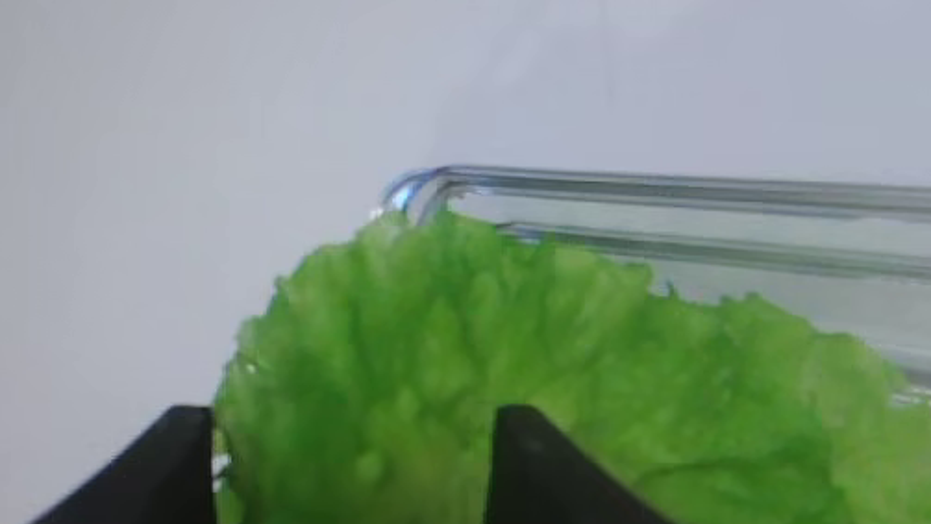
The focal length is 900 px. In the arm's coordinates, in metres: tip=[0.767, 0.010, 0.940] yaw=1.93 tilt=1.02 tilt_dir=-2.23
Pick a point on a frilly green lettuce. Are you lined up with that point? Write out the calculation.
Frilly green lettuce: pixel (589, 361)
Where the gripper would land if lowered vertically: (476, 507)
Offset right in the picture: about 0.014 m
Offset up in the picture: about 0.026 m
Picture right, in the arm's axes = (cos(yaw), sin(yaw)) = (cos(1.93), sin(1.93)) = (-0.352, 0.936)
Picture up, in the arm's axes = (-sin(yaw), cos(yaw)) = (-0.936, -0.352)
Move = offset right * picture right + offset up * picture up = 0.014 * (-0.352, 0.936) + 0.026 * (-0.936, -0.352) = (-0.029, 0.004) m
New position = tip + move = (0.767, 0.010) + (-0.029, 0.004) = (0.738, 0.014) m
Distance to move = sqrt((-0.029)^2 + 0.004^2) = 0.029 m
Lined up (within 0.02 m)? 0.029 >= 0.02, so no
